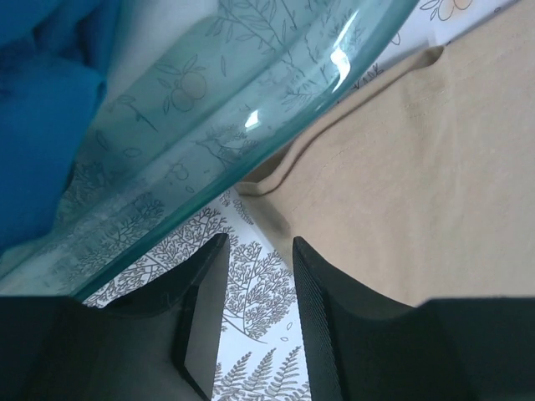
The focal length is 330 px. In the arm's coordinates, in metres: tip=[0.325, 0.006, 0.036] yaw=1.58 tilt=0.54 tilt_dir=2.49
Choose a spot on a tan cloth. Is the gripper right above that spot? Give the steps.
Tan cloth: at (407, 185)
Going straight down, the gripper lands at: (243, 220)
Error right in the picture ≈ 0.100 m
Error up in the picture ≈ 0.006 m
Picture right, in the arm's axes = (cos(yaw), sin(yaw)) = (cos(1.58), sin(1.58)) = (-0.009, 1.000)
Picture up, in the arm's axes = (-sin(yaw), cos(yaw)) = (-1.000, -0.009)
Move = error right × picture right + error up × picture up = 0.100 × (-0.009, 1.000) + 0.006 × (-1.000, -0.009) = (-0.007, 0.100) m
New position = tip + move = (0.325, 0.006) + (-0.007, 0.100) = (0.318, 0.106) m
Distance to move = √((-0.007)² + 0.100²) = 0.100 m
Lined up (within 0.02 m)? 0.100 ≥ 0.02, so no
